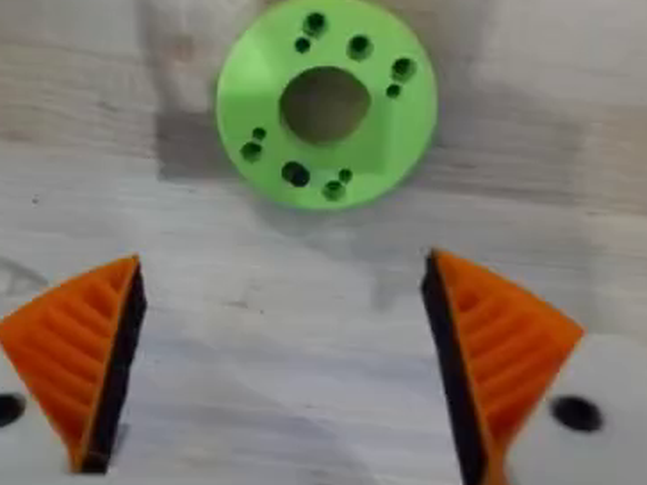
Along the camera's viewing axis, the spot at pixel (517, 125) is 0.288 m out.
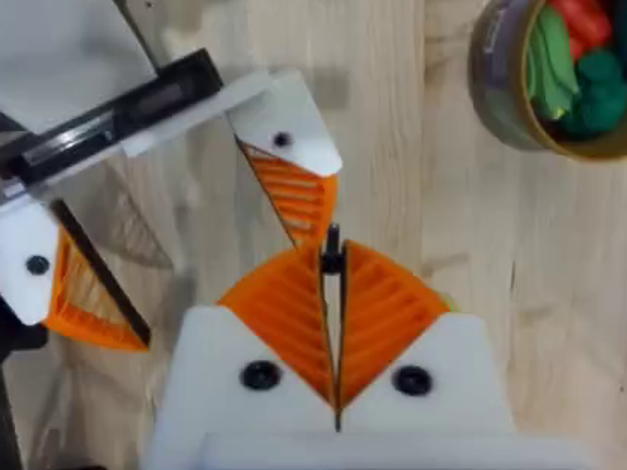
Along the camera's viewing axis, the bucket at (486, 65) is 0.410 m out.
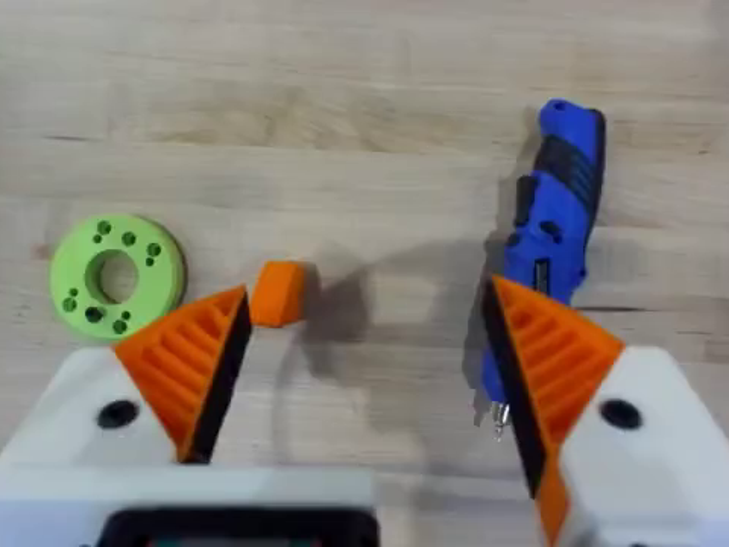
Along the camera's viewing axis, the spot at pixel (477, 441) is 0.391 m out.
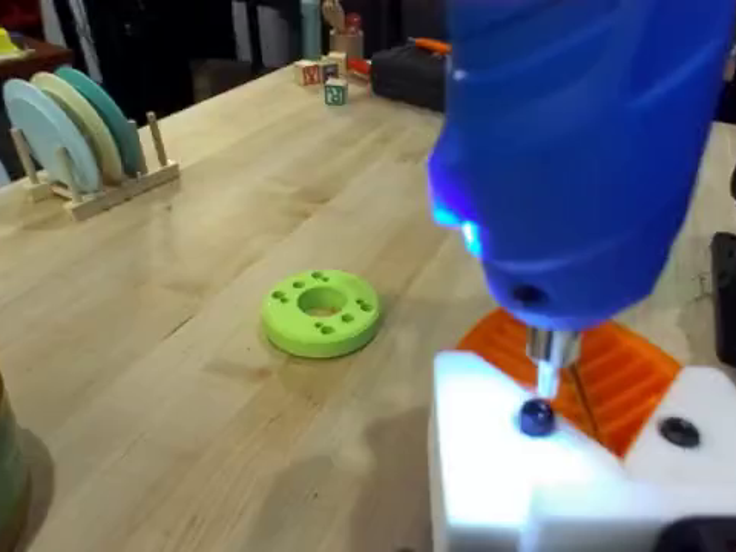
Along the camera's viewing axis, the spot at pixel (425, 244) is 0.531 m out.
